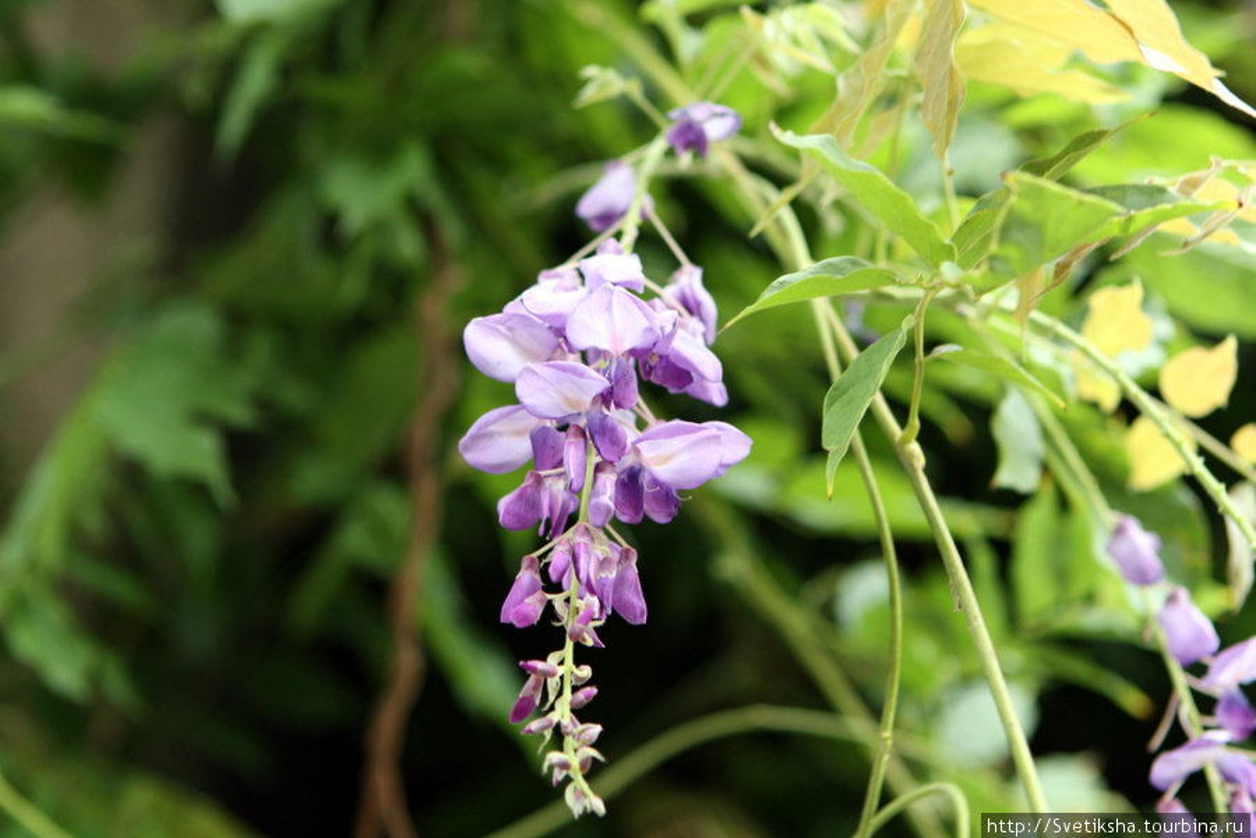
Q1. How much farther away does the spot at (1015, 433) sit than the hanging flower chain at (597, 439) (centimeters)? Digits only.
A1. 12.4

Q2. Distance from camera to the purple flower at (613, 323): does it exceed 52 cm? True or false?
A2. False

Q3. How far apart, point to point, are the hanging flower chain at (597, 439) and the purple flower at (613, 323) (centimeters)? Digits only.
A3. 2.3

